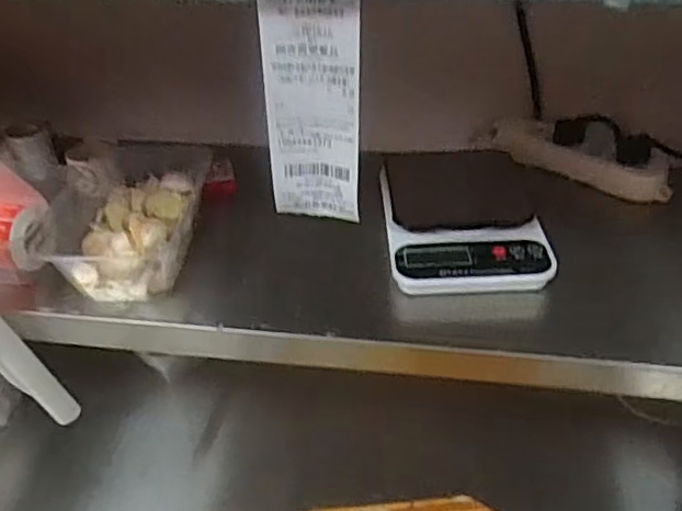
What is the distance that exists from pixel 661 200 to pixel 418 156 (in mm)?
252

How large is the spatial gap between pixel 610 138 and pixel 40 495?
98.3 cm

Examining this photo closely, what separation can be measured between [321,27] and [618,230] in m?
0.436

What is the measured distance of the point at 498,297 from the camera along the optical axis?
58.3cm

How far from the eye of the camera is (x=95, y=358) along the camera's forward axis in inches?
44.13

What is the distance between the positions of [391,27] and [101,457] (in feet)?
2.745

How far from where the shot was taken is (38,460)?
3.449 feet

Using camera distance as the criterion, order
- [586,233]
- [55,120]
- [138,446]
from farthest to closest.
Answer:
[138,446], [55,120], [586,233]

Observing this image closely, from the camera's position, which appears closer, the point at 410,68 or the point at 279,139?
the point at 279,139

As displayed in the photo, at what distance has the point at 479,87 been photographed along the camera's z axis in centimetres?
75.8

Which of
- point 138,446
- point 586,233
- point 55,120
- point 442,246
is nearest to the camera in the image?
point 442,246

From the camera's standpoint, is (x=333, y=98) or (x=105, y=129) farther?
(x=105, y=129)

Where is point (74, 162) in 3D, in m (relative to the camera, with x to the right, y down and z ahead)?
(-0.296, -0.103, 0.742)

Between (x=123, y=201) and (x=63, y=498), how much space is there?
662mm

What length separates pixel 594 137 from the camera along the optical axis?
0.712m

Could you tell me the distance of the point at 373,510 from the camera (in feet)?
2.487

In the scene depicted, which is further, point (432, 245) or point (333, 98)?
point (432, 245)

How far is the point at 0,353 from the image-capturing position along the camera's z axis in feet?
1.933

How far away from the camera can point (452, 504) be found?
2.505 ft

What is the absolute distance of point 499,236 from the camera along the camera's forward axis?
60.3 centimetres

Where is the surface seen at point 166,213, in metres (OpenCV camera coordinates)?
(-0.162, -0.039, 0.620)

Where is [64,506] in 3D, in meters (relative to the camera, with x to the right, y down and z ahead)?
(-0.450, 0.407, 1.088)

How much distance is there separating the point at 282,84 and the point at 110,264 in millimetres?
269
